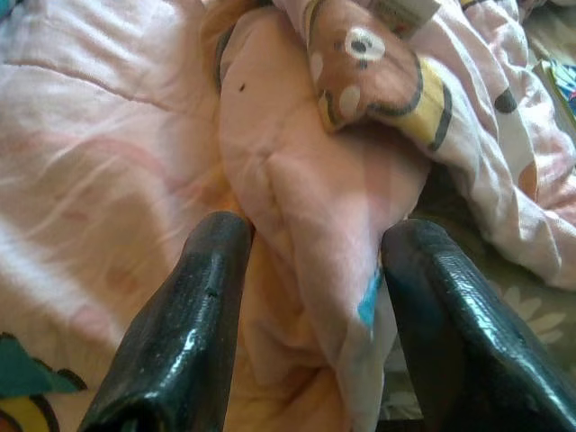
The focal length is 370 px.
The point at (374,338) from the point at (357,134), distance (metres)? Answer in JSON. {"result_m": 0.062}
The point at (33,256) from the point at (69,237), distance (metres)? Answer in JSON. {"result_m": 0.016}
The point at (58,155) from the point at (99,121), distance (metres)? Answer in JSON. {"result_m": 0.025}
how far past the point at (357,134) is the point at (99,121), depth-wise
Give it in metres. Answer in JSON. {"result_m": 0.059}
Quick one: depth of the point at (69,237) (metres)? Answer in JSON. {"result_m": 0.154}
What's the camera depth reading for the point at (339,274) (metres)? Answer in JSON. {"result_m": 0.090}
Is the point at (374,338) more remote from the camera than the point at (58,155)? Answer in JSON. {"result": false}
